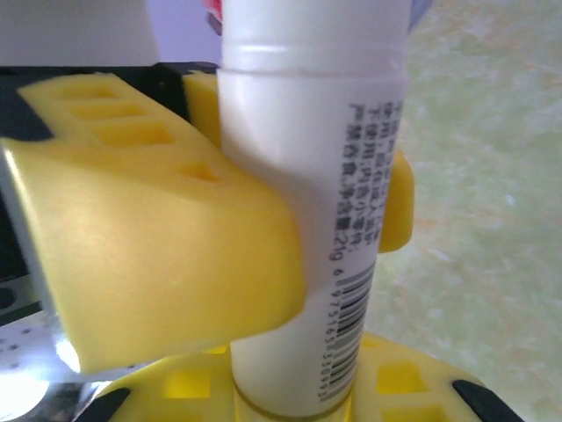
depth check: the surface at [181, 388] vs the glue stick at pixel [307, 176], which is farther the surface at [181, 388]
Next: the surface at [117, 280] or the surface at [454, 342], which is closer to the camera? the surface at [117, 280]
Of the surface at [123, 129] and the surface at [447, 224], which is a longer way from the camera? the surface at [447, 224]
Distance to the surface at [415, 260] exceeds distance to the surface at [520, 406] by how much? 113 millimeters
